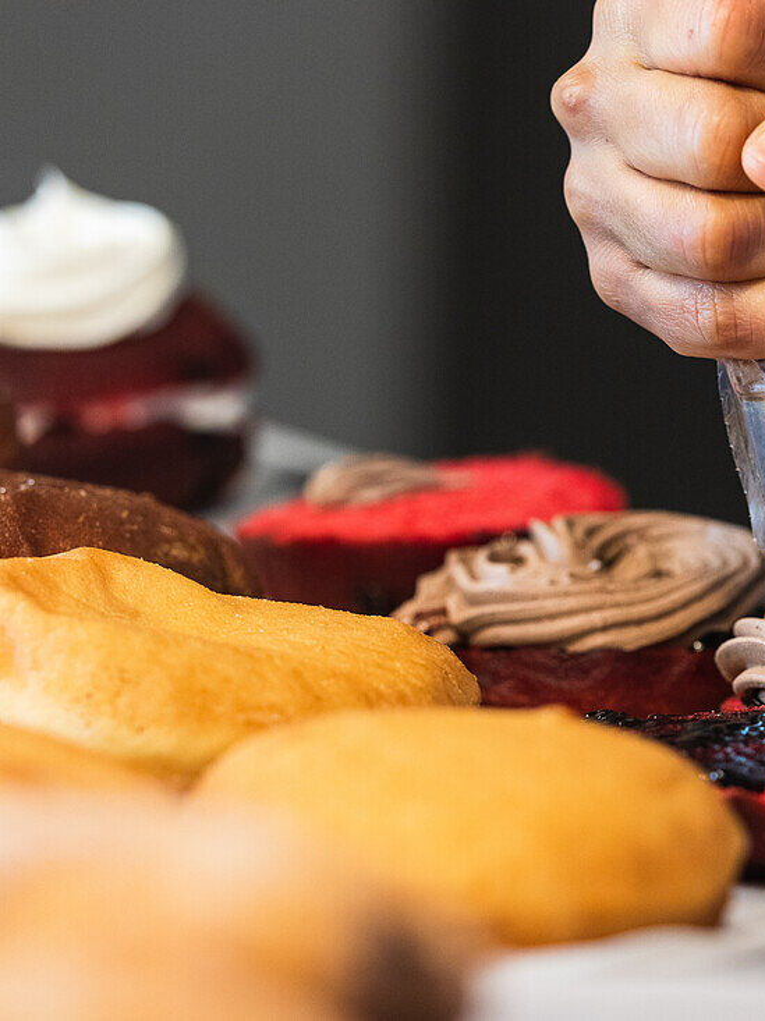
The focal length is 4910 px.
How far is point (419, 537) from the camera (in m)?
1.268
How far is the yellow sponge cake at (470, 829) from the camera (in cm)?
92.1
